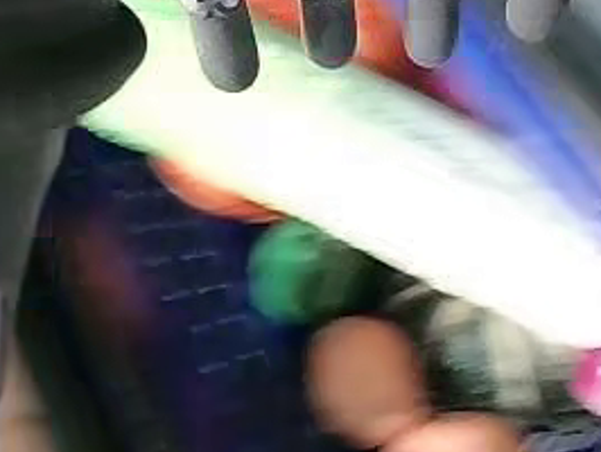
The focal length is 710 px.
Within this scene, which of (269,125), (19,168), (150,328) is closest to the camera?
(19,168)

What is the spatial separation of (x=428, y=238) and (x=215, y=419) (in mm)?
186

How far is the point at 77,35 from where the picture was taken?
0.064 metres

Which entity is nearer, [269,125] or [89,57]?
[89,57]

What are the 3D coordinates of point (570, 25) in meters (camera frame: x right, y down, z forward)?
(0.256, -0.190, 0.659)

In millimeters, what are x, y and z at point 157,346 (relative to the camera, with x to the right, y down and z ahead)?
(-89, 76, 461)

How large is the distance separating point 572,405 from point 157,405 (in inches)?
10.13

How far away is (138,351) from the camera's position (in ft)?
1.462

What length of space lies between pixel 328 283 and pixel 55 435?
0.206 meters

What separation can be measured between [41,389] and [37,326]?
0.040 m

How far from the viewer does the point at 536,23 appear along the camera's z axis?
0.526 feet

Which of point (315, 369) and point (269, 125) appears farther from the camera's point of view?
point (315, 369)

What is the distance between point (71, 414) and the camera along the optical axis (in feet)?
1.272

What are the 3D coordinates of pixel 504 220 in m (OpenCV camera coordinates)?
(0.103, -0.003, 0.350)

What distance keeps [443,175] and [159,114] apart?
0.496 feet

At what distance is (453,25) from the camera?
17.2cm

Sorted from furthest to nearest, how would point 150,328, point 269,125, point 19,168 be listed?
point 150,328 > point 269,125 > point 19,168

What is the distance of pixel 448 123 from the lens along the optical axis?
366mm

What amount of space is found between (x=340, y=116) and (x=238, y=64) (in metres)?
0.199

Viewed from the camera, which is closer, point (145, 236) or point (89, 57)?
point (89, 57)

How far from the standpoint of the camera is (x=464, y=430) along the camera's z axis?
0.444 metres

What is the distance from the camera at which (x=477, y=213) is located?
0.351m

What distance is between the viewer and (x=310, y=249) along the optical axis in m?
0.506
